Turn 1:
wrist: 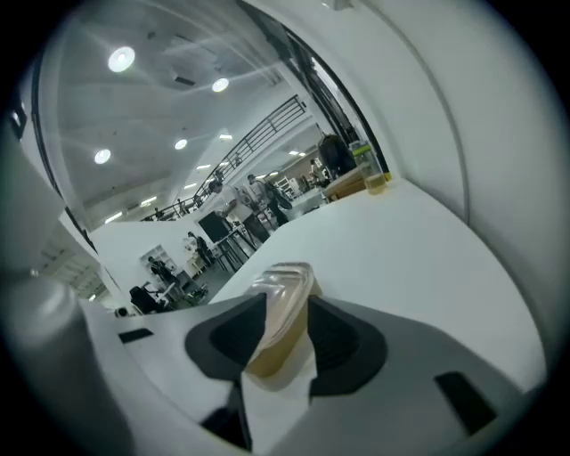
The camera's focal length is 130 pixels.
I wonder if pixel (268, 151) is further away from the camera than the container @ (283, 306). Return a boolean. True
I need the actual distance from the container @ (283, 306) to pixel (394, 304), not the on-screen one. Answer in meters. 0.14 m
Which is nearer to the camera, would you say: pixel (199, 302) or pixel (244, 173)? Pixel (199, 302)
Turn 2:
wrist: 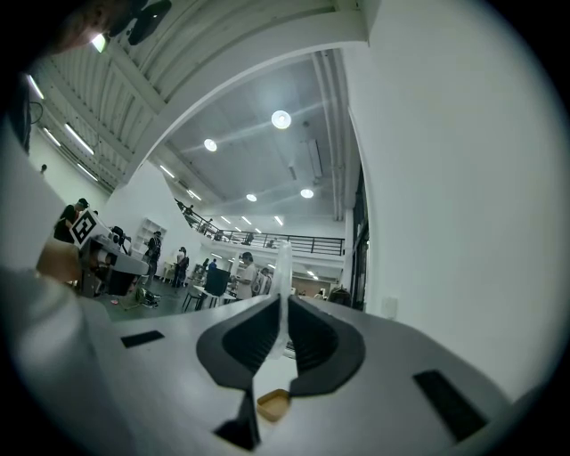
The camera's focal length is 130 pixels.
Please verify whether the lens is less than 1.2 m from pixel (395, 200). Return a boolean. True
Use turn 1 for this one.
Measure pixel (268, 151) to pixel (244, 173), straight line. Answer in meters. 1.54 m
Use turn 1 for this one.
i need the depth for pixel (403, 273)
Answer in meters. 0.15 m
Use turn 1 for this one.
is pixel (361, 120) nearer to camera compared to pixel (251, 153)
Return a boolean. True
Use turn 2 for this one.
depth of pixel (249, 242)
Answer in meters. 7.37 m
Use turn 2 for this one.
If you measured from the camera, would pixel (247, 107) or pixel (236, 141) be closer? Pixel (247, 107)
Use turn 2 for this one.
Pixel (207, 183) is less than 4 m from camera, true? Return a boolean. False
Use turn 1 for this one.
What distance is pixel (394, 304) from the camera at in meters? 0.12 m
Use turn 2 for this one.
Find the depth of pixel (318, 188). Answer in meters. 5.70 m
